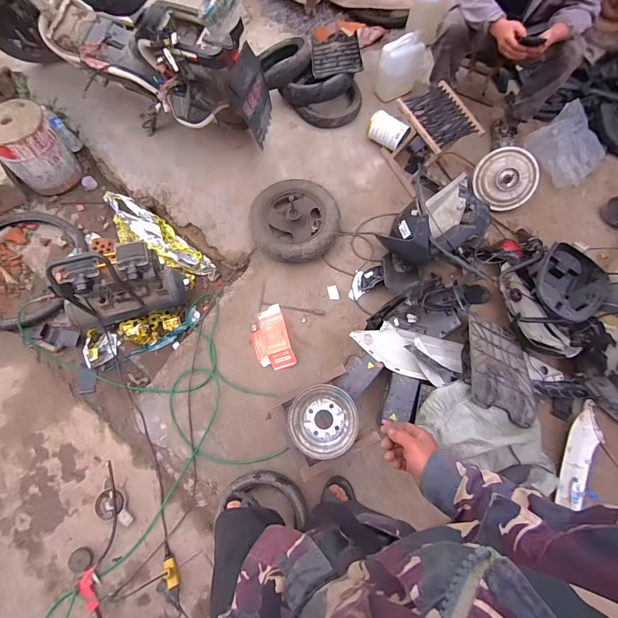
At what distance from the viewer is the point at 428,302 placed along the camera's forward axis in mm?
1381

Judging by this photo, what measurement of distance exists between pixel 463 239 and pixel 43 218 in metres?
2.005

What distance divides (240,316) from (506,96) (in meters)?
1.849

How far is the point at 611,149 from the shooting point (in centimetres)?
180.0

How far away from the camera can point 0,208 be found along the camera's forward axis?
5.651ft

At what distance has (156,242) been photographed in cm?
172.4

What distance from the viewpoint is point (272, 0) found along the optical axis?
1.993 m

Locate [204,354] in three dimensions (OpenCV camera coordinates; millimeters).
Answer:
(-436, 188, 1463)

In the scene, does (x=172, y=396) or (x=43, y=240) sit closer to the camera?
(x=172, y=396)

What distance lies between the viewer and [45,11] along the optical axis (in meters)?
1.430

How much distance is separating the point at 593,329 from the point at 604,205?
812 millimetres

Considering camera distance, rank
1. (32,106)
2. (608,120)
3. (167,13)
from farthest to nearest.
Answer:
(608,120)
(32,106)
(167,13)

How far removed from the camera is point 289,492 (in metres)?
1.262

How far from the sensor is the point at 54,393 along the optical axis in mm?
1472

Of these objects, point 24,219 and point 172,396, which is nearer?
point 172,396

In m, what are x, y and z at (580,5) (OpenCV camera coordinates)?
(1.030, -1.153, 1.281)

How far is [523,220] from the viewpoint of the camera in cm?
164.4

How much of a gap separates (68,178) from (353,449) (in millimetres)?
1894

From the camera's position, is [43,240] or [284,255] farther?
[43,240]

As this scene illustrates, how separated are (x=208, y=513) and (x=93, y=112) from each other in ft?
5.998

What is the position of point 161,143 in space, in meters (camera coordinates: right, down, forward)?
(-0.704, -0.795, 1.663)

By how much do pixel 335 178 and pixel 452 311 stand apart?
0.825 m

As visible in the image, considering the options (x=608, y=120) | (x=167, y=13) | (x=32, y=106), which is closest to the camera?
(x=167, y=13)
